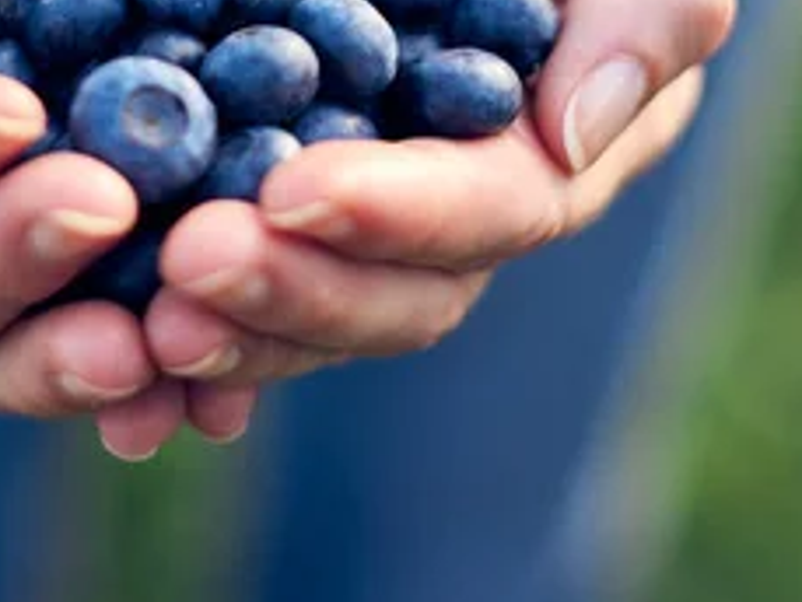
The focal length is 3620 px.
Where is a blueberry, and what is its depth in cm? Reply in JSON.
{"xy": [145, 124], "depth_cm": 41.6}
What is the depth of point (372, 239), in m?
0.406
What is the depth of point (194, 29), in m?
0.432
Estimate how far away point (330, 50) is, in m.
0.431
